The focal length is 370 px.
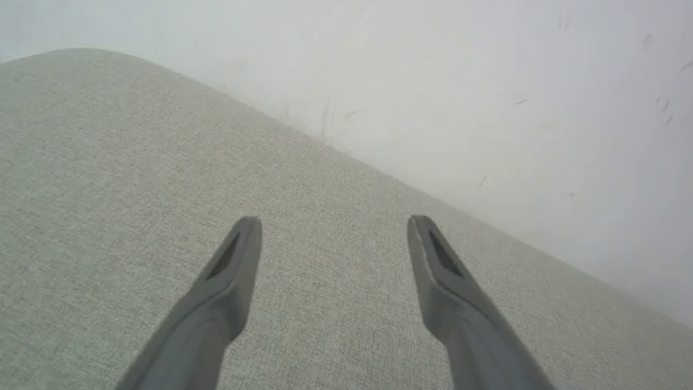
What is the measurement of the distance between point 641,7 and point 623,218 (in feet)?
1.013

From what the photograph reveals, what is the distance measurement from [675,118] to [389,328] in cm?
50.1

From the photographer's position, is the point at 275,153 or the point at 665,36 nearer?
the point at 275,153

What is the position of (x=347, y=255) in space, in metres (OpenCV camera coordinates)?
(0.001, 0.047, 0.296)

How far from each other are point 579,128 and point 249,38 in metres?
0.484

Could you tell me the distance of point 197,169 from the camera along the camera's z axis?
308mm

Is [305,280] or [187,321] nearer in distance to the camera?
[187,321]

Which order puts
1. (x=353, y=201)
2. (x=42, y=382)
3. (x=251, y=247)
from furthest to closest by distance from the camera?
(x=353, y=201), (x=42, y=382), (x=251, y=247)

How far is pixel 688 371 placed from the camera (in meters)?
0.380

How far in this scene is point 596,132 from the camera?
0.505 metres

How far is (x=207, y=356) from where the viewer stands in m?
0.073

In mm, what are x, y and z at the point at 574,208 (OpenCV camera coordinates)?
(353, 21, 574)

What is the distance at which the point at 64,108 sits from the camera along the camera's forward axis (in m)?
0.316

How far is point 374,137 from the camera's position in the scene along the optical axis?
57.6cm

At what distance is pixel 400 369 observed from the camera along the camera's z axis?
23.6 cm

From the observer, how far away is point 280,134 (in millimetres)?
426

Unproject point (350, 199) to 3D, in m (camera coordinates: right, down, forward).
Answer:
(0.004, 0.004, 0.364)

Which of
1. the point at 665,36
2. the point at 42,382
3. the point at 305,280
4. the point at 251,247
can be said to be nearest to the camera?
the point at 251,247

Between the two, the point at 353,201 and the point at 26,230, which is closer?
the point at 26,230

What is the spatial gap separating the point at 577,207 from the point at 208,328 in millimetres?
629

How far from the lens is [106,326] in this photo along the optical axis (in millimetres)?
194

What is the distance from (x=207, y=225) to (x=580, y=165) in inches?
20.44

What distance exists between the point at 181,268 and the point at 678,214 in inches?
26.69
